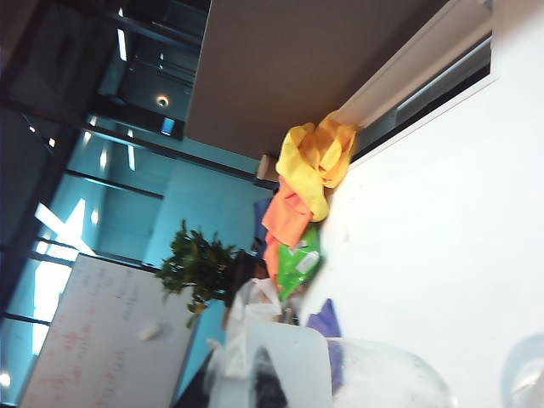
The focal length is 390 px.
viewer distance to the point at <239, 180> - 354 cm
the point at <459, 49> observed depth - 54 cm
depth at the point at <461, 286> - 41 cm
the point at <165, 165> depth (from camera) - 391 cm
viewer distance to the point at <2, 76> - 313 cm
camera range to the point at <72, 382> - 249 cm
